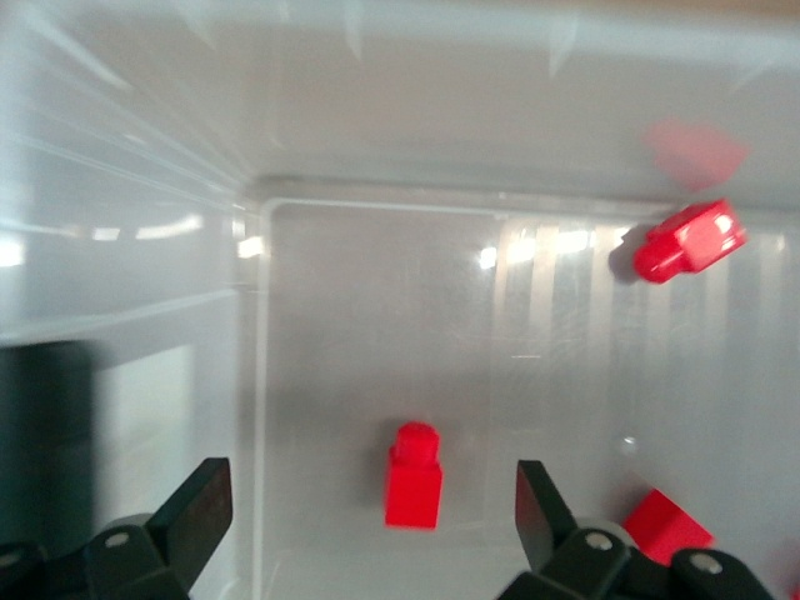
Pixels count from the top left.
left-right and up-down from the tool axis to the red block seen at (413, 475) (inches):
0.6 to the right; 1.7 down
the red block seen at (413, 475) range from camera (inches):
10.8
